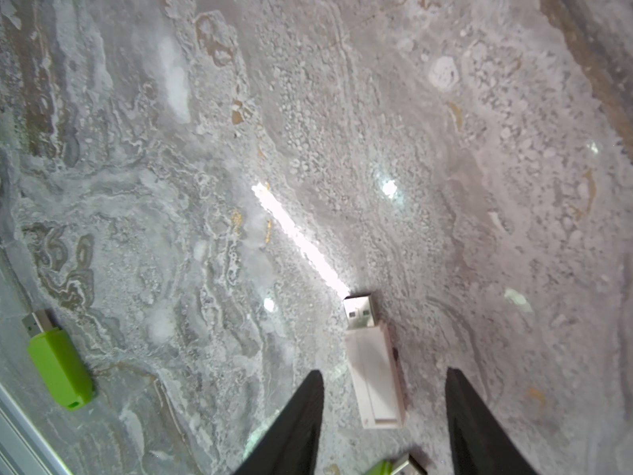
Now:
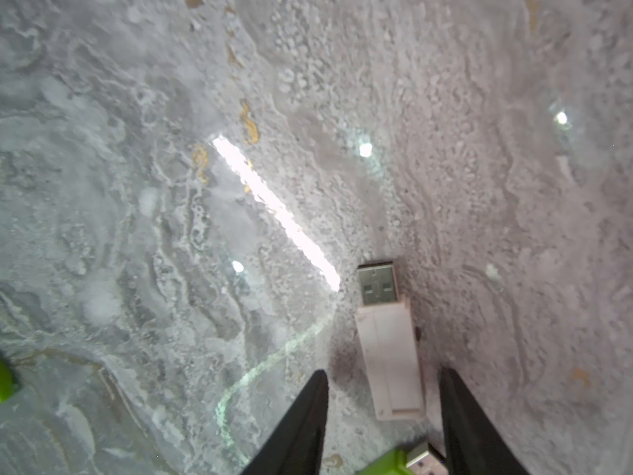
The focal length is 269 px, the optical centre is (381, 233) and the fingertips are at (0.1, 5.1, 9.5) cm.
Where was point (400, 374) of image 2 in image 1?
[380, 387]
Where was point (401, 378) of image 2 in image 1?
[381, 390]
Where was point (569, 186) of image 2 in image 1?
[501, 234]
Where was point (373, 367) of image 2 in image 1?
[358, 380]
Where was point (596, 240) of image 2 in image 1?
[530, 276]
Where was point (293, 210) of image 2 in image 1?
[299, 255]
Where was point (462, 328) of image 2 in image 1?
[430, 350]
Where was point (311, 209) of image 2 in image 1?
[312, 254]
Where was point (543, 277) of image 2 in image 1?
[491, 306]
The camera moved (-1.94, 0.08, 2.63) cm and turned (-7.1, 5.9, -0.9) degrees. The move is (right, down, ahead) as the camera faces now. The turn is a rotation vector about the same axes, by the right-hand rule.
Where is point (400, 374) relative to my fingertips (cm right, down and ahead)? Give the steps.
Match in image 1: (380, 387)
Lens distortion: small
Corrected for the turn = (380, 387) rotated by (7.1, -5.9, 0.9) degrees = (351, 346)
Shift in x = 351 - 400 = -49 px
Pixels from centre = 351 - 381 = -30 px
Depth = (focal length * move right - pixels from centre * move ahead) / shift = (269 * (-1.94) - (-30) * 2.63) / (-49) = (-521.86 - (-78.9)) / (-49) = -442.96 / (-49) = 9.0 cm
Right of the camera ~ 0.6 cm
Down from the camera ~ 4.4 cm
From the fingertips = (right, down, depth) - fingertips = (0.6, 4.4, 9.0) - (0.1, 5.1, 9.5) = (0.5, -0.7, -0.5) cm
Between the fingers? yes
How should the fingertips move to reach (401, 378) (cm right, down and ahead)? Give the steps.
Match in image 1: (381, 390)
Lens distortion: small
Corrected for the turn = (381, 390) rotated by (7.1, -5.9, 0.9) degrees = (352, 349)
Shift in x = 352 - 401 = -49 px
Pixels from centre = 352 - 381 = -29 px
Depth = (focal length * move right - pixels from centre * move ahead) / shift = (269 * (-1.94) - (-29) * 2.63) / (-49) = (-521.86 - (-76.27)) / (-49) = -445.59 / (-49) = 9.1 cm
Right of the camera ~ 0.7 cm
Down from the camera ~ 4.6 cm
From the fingertips = (right, down, depth) - fingertips = (0.7, 4.6, 9.1) - (0.1, 5.1, 9.5) = (0.6, -0.5, -0.4) cm
Between the fingers? yes
